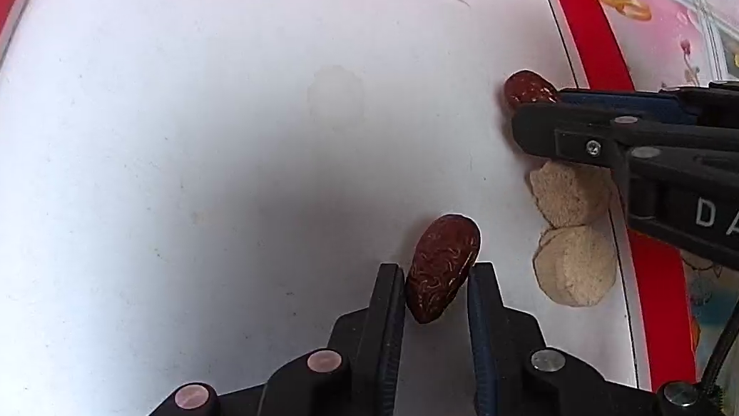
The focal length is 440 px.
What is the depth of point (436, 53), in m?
0.173
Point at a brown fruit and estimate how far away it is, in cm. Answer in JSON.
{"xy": [446, 253], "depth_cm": 12.0}
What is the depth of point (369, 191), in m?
0.141
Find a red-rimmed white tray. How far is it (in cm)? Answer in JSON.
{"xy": [192, 121], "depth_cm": 12.8}
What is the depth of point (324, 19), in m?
0.161
